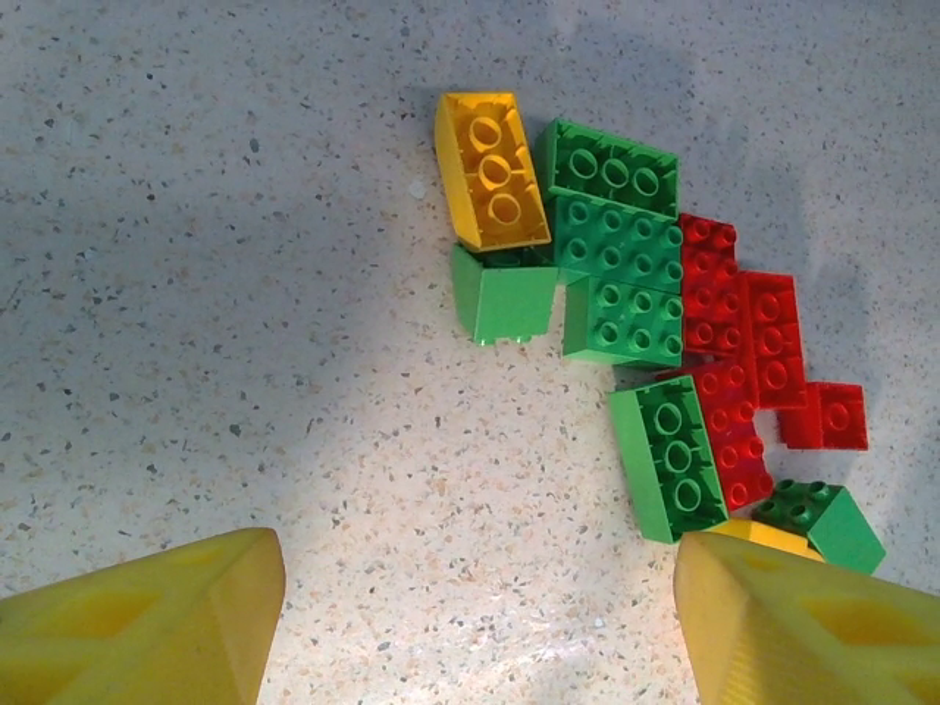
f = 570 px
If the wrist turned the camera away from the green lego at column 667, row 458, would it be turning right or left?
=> Left
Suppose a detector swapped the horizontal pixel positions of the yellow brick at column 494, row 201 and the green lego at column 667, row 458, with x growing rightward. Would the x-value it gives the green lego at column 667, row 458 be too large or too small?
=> Too small
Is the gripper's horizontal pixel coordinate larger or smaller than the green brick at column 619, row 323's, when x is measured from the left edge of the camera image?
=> Smaller
